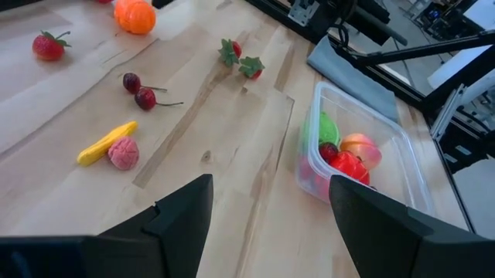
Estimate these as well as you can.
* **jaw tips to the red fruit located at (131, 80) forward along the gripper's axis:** 187 mm
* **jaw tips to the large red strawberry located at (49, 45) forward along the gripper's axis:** 179 mm
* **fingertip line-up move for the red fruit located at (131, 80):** left: 142 mm and up: 25 mm
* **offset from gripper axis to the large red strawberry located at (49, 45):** left: 219 mm and up: 61 mm
